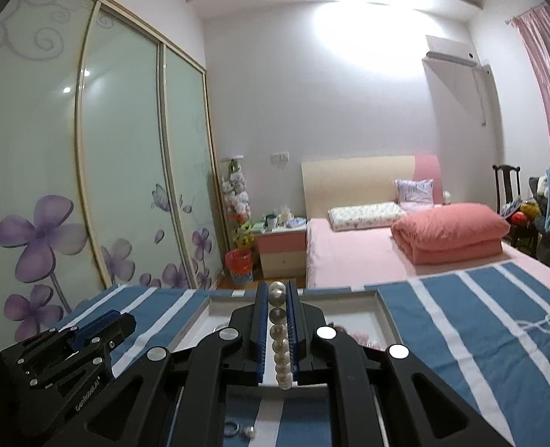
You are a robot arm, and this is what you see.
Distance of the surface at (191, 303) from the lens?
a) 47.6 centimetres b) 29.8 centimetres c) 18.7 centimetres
a) 47.6 centimetres
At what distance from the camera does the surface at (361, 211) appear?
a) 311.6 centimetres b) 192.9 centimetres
b) 192.9 centimetres
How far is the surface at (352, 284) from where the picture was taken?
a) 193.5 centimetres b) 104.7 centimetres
b) 104.7 centimetres
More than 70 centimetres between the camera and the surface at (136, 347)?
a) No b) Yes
a) No
